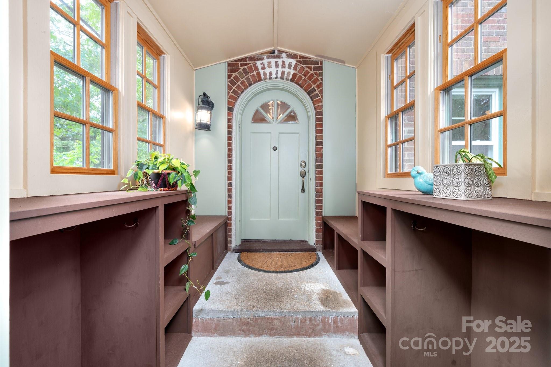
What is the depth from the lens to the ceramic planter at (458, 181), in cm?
98.3
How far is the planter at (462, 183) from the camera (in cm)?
98.3
